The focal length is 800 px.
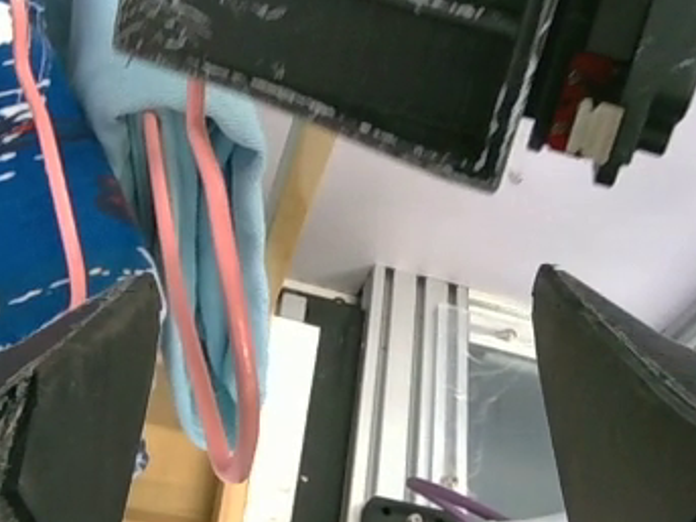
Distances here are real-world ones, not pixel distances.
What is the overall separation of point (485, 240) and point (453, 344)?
92 millimetres

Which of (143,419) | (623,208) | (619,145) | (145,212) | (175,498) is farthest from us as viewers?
(623,208)

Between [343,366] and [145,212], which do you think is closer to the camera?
[145,212]

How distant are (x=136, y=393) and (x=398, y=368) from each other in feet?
1.719

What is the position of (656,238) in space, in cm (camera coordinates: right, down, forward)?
(25.2, -1.9, 64.6)

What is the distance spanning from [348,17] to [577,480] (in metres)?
0.083

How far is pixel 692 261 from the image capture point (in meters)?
0.663

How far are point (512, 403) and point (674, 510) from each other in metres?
0.594

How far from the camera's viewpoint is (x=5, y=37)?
0.260 meters

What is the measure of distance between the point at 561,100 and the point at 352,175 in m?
0.500

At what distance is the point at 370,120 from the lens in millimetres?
135

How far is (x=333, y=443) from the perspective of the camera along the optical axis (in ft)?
1.991

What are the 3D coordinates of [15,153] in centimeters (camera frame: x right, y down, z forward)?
(-10.4, -3.4, 24.6)

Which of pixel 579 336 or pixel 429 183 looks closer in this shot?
pixel 579 336

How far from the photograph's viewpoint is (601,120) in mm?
121

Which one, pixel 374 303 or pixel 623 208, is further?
pixel 374 303

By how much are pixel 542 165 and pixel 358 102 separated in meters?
0.487

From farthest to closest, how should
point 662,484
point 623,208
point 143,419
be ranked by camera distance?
point 623,208
point 143,419
point 662,484

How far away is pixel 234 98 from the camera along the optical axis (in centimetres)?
25.9

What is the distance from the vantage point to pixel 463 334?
2.264 feet

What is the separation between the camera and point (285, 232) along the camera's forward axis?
1.256ft

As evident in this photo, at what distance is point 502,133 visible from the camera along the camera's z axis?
0.126 meters

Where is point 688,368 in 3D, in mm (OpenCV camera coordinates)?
(42, 13, 99)
